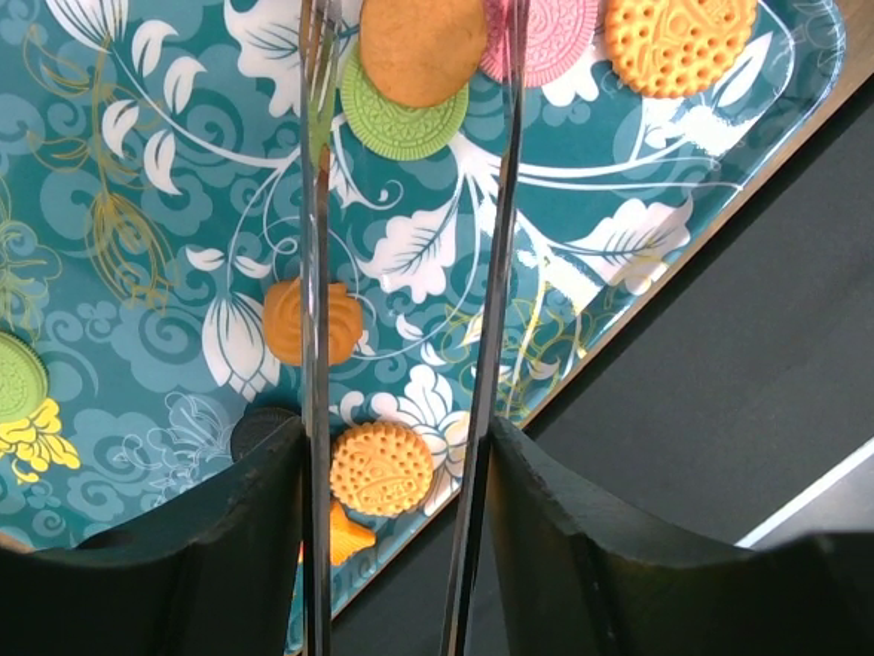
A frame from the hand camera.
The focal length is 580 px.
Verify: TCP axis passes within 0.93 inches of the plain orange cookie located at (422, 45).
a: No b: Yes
a
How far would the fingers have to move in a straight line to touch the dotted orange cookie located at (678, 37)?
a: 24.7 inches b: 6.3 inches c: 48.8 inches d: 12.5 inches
b
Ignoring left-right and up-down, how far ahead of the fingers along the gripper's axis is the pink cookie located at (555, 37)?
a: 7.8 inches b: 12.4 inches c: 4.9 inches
c
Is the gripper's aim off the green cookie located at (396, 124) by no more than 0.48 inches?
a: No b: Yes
a
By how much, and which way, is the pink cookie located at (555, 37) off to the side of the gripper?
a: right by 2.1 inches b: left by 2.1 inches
a
